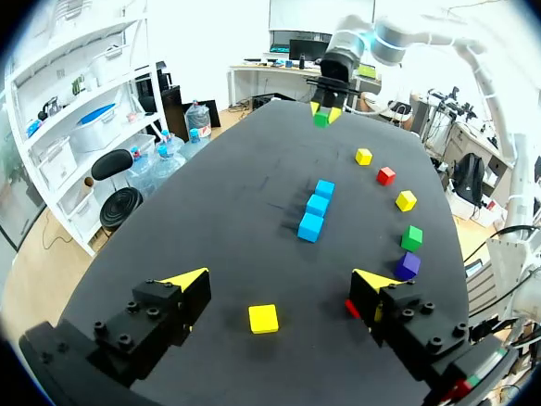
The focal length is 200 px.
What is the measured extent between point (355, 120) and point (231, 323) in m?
0.77

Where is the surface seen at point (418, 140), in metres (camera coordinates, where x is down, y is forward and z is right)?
(-0.259, 0.606, 0.608)

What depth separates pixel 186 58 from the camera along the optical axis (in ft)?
5.68

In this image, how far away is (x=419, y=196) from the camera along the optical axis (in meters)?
0.37

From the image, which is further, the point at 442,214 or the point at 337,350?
the point at 442,214

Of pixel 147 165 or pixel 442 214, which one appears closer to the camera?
pixel 442 214

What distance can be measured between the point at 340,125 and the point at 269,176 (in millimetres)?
391

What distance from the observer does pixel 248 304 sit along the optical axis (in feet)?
0.75

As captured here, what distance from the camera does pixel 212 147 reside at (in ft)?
1.64

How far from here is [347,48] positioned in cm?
33.4

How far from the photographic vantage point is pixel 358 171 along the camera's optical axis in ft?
1.41

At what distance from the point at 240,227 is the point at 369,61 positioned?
3.06m

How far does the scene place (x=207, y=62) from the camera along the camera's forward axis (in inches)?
80.64

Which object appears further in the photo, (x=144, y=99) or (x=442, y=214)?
(x=144, y=99)

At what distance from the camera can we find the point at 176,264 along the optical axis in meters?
0.26

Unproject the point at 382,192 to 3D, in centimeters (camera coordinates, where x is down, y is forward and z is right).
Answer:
(-2.3, 38.0, 24.6)

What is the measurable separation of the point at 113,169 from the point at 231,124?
1.72m

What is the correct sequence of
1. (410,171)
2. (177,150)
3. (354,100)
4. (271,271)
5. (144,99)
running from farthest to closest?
(354,100)
(144,99)
(177,150)
(410,171)
(271,271)

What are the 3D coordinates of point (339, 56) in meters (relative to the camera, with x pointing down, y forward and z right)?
(-0.324, 0.319, 0.147)

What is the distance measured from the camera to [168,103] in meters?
1.45

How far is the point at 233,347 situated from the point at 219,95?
10.045 feet

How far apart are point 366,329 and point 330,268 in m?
0.11

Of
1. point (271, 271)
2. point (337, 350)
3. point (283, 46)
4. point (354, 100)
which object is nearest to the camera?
point (337, 350)
